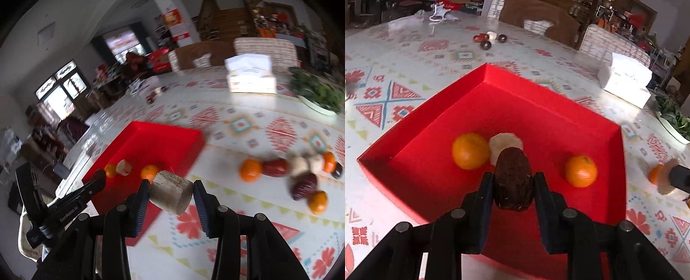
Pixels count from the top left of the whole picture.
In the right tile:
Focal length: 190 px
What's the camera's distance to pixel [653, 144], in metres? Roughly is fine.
Depth: 0.32 m.
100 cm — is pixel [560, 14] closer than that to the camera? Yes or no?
yes
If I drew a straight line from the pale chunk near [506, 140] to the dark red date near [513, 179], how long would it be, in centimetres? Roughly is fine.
Around 8 cm, point to point.
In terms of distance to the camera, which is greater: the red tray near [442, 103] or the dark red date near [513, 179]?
The red tray, it's more distant.
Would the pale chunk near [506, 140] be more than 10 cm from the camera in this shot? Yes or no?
yes
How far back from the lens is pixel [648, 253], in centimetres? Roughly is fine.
I'd estimate 5 cm.
